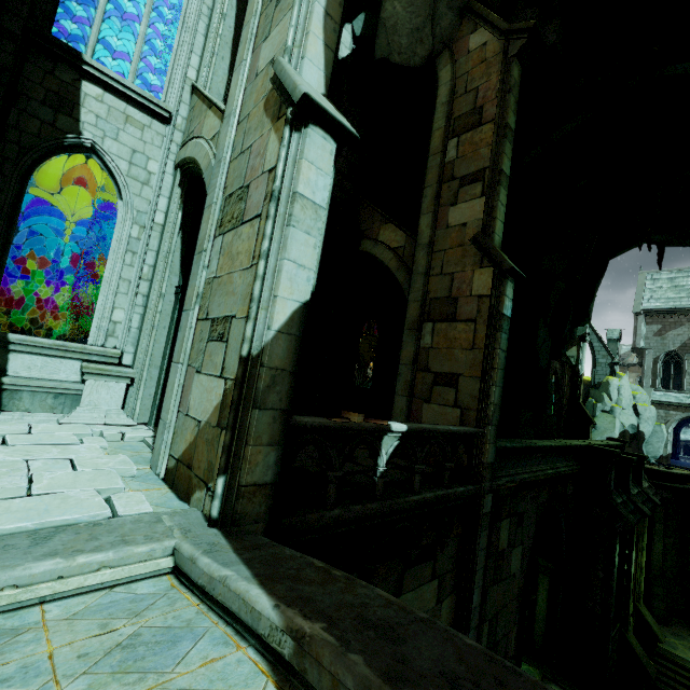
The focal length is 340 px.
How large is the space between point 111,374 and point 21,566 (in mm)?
5565

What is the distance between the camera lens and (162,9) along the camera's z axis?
13.0 meters

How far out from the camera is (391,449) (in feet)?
18.8

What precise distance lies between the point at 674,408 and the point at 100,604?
47786 mm

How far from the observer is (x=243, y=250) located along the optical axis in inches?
181

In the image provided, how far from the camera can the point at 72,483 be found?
13.3ft

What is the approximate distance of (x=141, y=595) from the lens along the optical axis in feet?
9.66

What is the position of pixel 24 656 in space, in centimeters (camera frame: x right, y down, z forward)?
(-197, 191, 212)

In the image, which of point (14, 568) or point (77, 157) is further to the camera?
point (77, 157)

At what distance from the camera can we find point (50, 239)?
13.4 metres

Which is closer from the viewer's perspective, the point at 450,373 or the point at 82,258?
the point at 450,373

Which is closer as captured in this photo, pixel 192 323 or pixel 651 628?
pixel 192 323

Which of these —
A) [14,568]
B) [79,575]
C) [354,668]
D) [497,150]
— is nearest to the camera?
[354,668]

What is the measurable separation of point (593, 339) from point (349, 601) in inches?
1718

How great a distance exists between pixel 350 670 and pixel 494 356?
7.19 m

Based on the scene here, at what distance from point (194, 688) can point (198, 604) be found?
997mm

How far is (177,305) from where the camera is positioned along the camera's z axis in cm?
811

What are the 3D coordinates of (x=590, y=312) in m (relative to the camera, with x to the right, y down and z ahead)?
(12.81, -1.72, 18.02)

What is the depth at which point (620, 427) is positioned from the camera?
1293 inches

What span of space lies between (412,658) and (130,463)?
488cm

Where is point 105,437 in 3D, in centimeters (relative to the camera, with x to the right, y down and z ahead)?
(-454, 174, 652)

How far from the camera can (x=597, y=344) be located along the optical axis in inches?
1436

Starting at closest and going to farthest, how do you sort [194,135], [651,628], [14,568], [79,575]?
[14,568]
[79,575]
[194,135]
[651,628]
